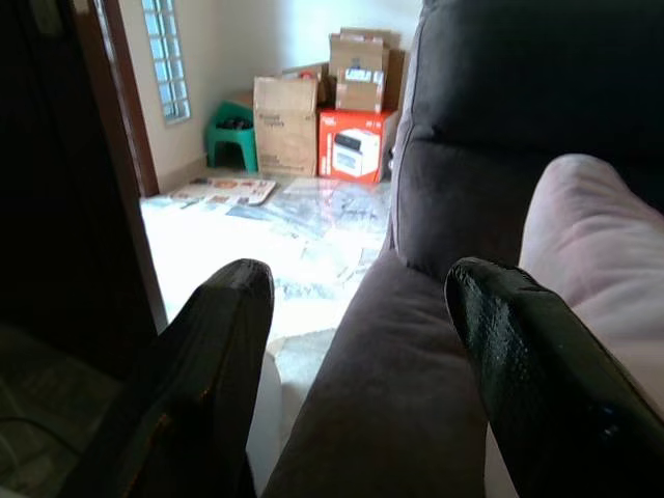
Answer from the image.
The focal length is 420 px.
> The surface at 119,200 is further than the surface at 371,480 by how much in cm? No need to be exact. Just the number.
45
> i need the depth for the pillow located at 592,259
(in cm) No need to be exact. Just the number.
28
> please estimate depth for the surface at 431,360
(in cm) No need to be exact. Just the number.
45
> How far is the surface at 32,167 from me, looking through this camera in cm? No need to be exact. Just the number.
83
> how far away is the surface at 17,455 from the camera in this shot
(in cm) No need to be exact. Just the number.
88
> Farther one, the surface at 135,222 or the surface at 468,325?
surface at 135,222
